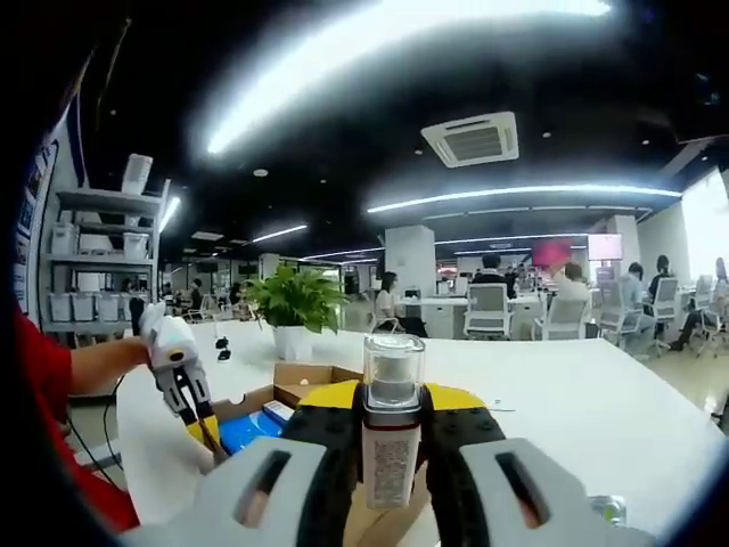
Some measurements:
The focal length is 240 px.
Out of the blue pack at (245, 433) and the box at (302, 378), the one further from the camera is the box.
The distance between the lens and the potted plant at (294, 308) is 2.4 feet.
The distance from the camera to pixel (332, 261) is 16.0 feet.
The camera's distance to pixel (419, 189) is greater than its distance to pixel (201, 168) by 4.1 feet.
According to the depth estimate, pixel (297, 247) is 16.3 feet from the camera.
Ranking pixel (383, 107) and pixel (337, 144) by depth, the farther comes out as pixel (337, 144).
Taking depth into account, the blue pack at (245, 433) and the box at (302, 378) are 0.6 feet apart.
